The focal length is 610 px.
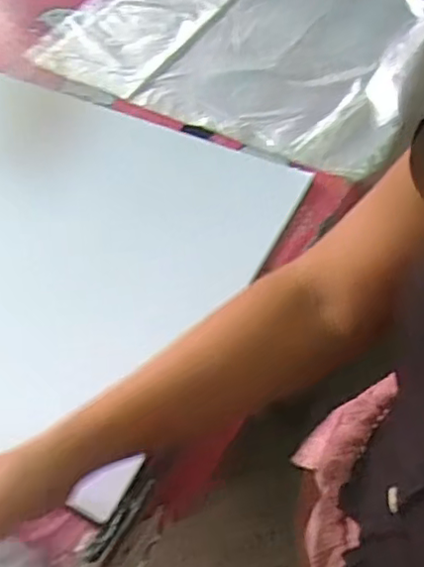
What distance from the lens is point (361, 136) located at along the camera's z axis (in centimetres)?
64.8

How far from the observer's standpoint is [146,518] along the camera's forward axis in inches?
19.22

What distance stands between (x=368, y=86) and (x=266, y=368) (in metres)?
0.418

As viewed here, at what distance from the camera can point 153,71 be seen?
0.761 metres

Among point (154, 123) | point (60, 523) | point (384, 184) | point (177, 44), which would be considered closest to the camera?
point (384, 184)

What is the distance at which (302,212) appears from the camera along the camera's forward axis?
23.78 inches

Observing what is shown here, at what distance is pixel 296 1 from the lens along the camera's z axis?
822 millimetres

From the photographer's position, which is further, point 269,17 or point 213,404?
point 269,17

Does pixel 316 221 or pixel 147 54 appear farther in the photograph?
pixel 147 54

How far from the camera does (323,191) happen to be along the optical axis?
61.9 cm

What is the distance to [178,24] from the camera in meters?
0.809

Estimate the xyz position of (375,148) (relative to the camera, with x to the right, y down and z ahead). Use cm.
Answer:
(17.5, -14.4, 63.6)

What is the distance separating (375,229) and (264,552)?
3.461 ft

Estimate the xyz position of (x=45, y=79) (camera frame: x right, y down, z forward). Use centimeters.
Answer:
(-21.1, -25.8, 76.6)

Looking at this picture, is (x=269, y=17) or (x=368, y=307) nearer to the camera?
(x=368, y=307)

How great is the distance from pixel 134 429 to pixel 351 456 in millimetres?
155

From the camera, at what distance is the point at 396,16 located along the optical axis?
76.5 cm

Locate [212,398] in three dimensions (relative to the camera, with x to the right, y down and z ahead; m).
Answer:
(0.001, 0.075, 0.403)

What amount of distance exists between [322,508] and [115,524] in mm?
150

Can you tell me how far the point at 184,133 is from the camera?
0.679 meters

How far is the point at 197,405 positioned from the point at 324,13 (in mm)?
612

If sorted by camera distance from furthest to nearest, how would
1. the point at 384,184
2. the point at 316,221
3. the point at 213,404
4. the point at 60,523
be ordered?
the point at 316,221
the point at 60,523
the point at 213,404
the point at 384,184

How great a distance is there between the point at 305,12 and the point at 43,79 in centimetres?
35.8
